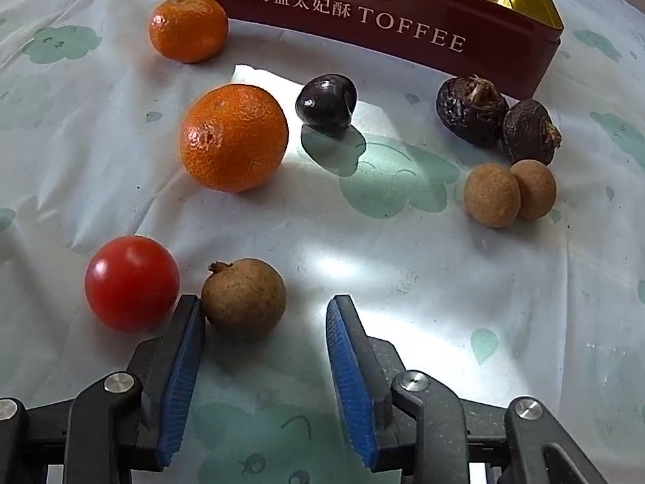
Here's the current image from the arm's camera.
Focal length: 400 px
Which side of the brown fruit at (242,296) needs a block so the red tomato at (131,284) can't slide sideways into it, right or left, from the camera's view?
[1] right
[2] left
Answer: [2] left
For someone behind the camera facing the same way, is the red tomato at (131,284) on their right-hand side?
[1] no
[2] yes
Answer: [1] no
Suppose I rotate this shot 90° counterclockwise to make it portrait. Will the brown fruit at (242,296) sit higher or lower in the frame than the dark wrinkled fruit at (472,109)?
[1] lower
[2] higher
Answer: [1] lower
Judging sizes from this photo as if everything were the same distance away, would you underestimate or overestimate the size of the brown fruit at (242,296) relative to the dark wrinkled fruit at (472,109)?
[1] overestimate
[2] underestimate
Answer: [1] overestimate
